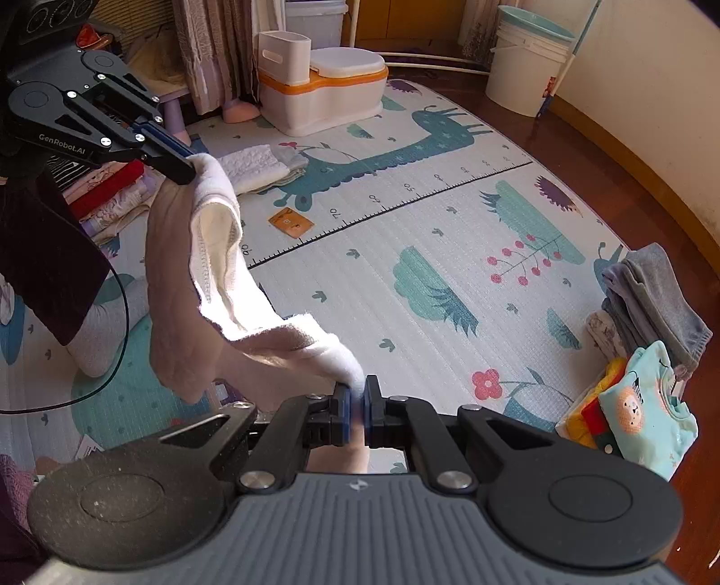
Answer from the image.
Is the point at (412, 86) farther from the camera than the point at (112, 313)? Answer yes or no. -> Yes.
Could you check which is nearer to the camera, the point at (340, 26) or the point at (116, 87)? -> The point at (116, 87).
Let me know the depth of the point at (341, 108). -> Roughly 882 millimeters.
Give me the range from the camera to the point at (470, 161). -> Roughly 865 millimeters.
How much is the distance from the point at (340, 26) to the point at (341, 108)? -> Roughly 453 millimeters.
